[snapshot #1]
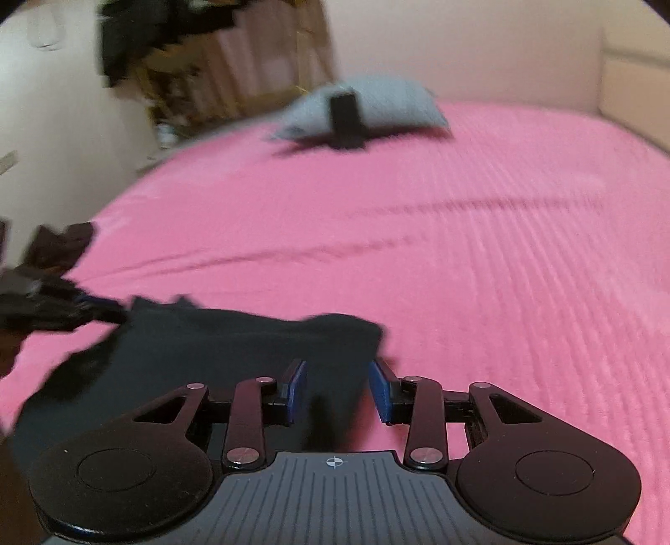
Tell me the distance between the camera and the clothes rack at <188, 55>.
1.449 m

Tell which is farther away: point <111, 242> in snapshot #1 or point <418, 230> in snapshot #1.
Point <111, 242> in snapshot #1

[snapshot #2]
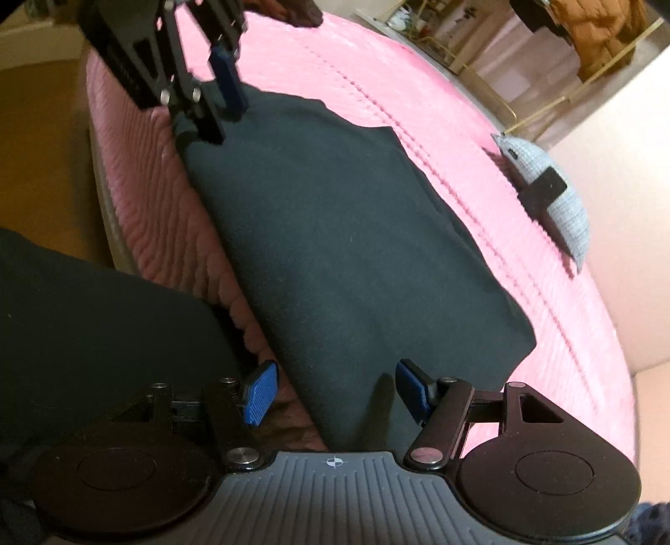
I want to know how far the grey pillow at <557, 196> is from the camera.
0.693 m

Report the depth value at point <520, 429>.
0.063 m

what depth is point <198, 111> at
0.183 m

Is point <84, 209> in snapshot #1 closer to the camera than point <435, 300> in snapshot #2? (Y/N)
N

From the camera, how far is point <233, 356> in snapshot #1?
0.225 m

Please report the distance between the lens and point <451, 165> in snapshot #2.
0.480 m

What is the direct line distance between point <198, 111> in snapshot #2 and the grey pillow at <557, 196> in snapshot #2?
0.889 m

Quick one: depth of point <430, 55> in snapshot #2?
1.600 m

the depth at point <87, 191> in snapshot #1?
1.531 m

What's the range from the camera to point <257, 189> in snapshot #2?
0.198 m

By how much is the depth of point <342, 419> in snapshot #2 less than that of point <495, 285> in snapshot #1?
0.124 m

